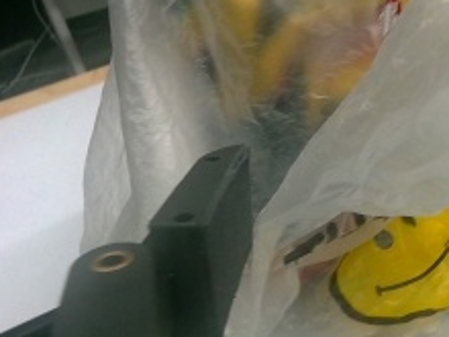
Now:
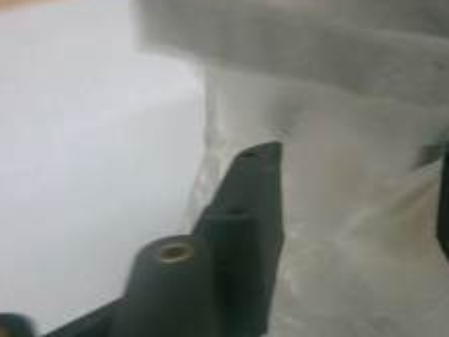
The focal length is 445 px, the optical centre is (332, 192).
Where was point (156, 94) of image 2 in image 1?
[69, 201]
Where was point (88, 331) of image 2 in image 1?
on the gripper
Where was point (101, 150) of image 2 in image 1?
[24, 254]
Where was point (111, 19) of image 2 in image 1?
[28, 140]
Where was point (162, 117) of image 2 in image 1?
[75, 219]
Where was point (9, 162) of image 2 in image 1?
out of view
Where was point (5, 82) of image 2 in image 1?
out of view
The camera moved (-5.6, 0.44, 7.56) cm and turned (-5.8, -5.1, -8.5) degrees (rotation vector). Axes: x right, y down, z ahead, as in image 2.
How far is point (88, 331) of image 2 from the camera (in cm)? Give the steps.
In image 1: it moves with the camera, so can't triangulate
Depth by eye: about 6.4 cm
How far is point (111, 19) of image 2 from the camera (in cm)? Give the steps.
In image 1: (28, 140)
Lens distortion: small
With the camera's turn undone = (28, 140) rotated by (5.8, 5.1, 8.5) degrees = (91, 57)
Parallax in y = 57 - 19 = 38 px
Pixels from centre = 57 - 192 = -135 px
Depth = (focal length * move down - pixels from centre * move ahead) / parallax = (445 * 0.44 - (-135) * 7.56) / 38 = (195.8 - (-1020.6)) / 38 = 1216.4 / 38 = 32.0 cm
